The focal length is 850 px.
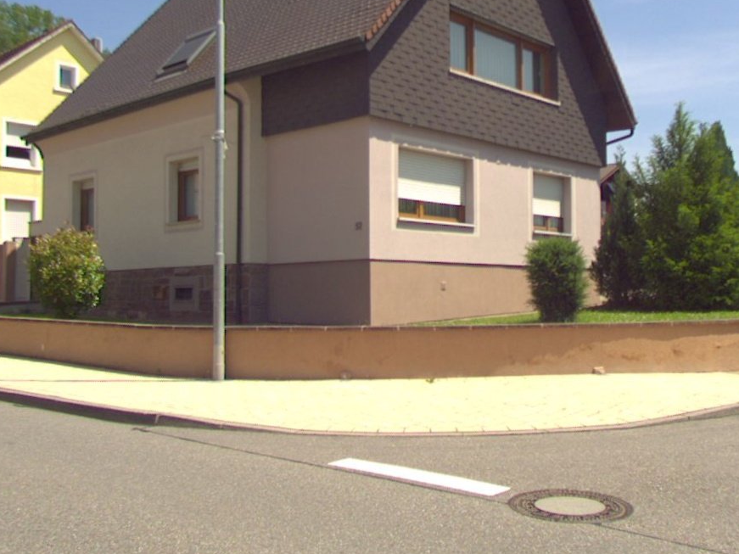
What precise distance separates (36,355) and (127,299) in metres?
4.98

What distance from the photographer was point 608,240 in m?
18.0

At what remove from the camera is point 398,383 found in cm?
1054

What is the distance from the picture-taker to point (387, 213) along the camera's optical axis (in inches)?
580

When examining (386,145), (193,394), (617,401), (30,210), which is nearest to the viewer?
(617,401)

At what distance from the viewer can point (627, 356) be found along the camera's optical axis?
10823 millimetres

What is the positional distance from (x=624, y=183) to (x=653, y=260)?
2172 mm

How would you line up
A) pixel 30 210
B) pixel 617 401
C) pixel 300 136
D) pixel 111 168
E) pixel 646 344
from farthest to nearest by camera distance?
pixel 30 210
pixel 111 168
pixel 300 136
pixel 646 344
pixel 617 401

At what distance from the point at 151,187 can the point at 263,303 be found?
13.9 ft

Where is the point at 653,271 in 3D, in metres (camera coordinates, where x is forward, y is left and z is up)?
(16.41, -5.57, 0.11)

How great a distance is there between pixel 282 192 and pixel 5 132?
1778 cm

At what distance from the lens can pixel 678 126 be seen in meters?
17.1

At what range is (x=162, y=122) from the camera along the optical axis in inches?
715

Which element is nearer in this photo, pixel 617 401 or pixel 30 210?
pixel 617 401

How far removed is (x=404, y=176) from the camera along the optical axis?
15.4 meters

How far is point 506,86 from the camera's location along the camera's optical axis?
1830 centimetres

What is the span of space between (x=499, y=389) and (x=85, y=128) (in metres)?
13.7

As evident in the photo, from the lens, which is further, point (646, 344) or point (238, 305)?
point (238, 305)

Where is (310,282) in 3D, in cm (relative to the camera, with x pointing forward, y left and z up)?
(1549, 106, -9)

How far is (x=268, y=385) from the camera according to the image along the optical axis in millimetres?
10772

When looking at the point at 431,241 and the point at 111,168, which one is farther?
the point at 111,168

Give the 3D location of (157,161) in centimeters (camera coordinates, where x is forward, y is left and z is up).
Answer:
(1840, 458, 244)

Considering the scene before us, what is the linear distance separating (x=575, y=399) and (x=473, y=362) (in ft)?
5.43
